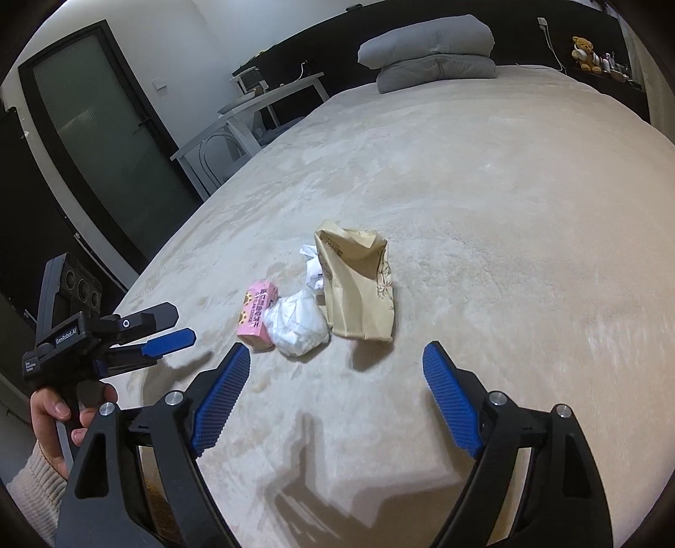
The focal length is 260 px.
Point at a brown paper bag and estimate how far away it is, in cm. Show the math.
Location: (352, 257)
Edge pixels: (349, 229), (364, 339)
Span in pixels = √((364 − 349)² + (339 − 229)²) = 111 px
True span ≈ 7.5 cm
Depth = focal length × true span / span in pixels = 260 × 7.5 / 111 = 17.6 cm
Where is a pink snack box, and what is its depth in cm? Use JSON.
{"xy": [261, 294], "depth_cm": 25.1}
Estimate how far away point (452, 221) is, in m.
0.238
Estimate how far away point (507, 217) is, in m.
0.209
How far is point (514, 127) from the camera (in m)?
0.325
